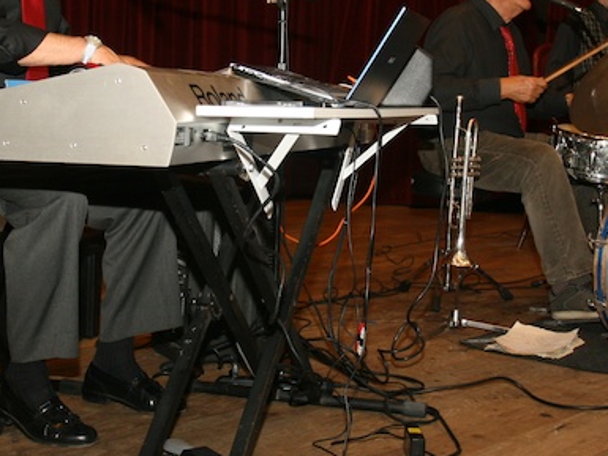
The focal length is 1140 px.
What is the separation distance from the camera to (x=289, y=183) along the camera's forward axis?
23.8 ft

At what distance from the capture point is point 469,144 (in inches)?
149

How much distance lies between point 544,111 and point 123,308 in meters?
2.33

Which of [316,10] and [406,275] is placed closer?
[406,275]

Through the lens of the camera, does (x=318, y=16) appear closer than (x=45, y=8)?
No

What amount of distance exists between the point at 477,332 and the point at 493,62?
1.07m

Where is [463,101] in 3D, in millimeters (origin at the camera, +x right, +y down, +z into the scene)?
(542, -429, 3846)

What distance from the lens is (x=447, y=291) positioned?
14.3ft

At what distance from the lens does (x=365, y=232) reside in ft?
19.3

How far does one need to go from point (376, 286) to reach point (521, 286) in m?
0.58

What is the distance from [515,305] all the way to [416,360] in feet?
3.30

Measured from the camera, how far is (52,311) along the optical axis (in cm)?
240

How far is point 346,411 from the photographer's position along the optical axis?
8.15ft

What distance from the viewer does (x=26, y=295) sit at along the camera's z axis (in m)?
2.38

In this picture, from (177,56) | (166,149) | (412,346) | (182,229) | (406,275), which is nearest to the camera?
(166,149)

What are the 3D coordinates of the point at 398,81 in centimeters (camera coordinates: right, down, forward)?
(20, -32, 243)

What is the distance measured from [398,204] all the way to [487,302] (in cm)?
359

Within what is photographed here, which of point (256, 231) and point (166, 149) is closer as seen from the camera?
point (166, 149)

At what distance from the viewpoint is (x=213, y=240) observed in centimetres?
301

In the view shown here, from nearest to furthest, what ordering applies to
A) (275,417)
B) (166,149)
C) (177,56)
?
1. (166,149)
2. (275,417)
3. (177,56)

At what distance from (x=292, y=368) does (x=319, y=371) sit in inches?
11.1

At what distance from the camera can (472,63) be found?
4079 mm

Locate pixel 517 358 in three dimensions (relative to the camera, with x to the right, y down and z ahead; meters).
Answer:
(0.61, 0.37, 3.32)
